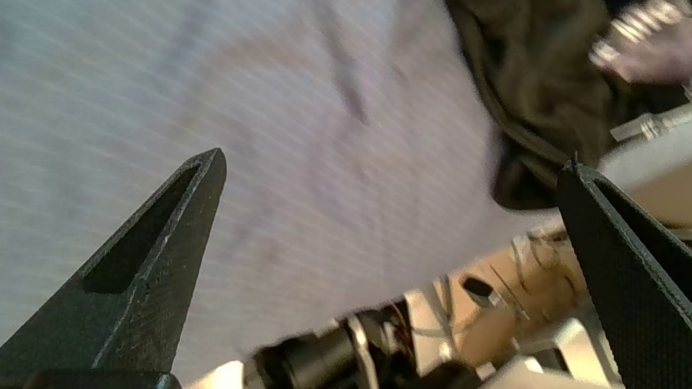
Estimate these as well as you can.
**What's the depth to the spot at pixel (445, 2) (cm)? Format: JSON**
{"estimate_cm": 27.5}

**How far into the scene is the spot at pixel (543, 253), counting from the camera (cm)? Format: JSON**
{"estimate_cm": 134.3}

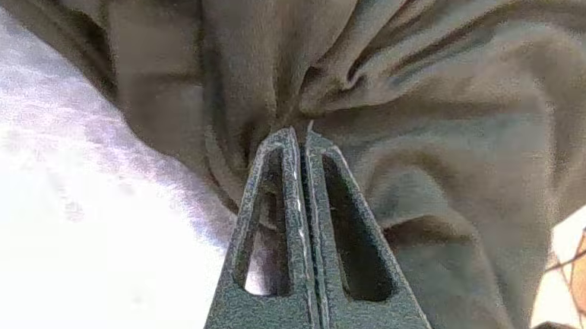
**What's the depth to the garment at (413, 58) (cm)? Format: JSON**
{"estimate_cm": 15.3}

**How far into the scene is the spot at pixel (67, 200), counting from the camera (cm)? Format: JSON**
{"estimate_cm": 13.5}

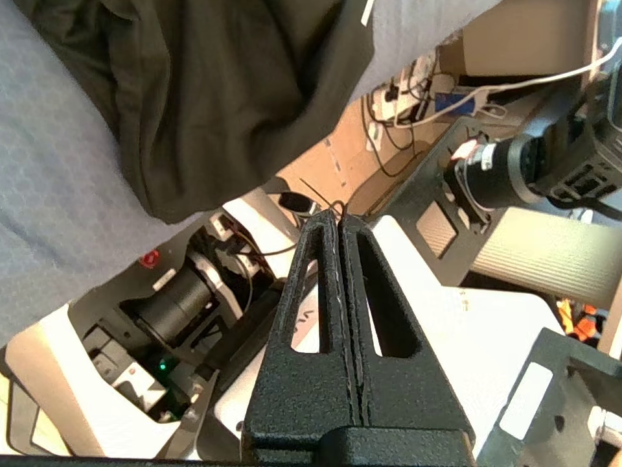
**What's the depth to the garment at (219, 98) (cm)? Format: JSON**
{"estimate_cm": 24.0}

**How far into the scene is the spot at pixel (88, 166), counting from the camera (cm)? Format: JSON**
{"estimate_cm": 21.6}

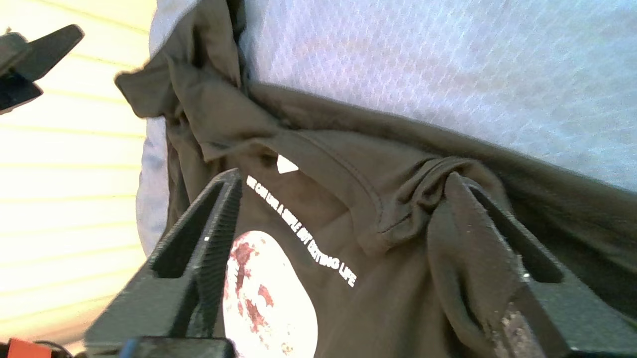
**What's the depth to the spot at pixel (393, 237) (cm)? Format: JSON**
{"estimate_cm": 15.5}

